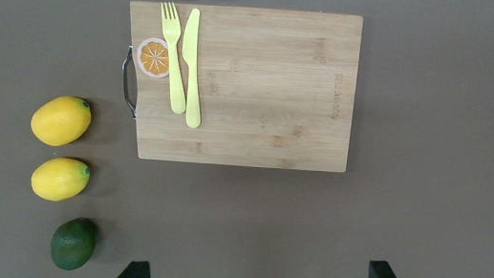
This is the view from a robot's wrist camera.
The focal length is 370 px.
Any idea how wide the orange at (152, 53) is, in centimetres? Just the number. 4.8
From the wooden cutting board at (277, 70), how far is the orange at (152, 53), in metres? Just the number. 0.181
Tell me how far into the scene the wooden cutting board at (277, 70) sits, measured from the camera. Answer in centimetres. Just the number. 54.1
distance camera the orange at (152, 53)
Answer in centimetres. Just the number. 52.8
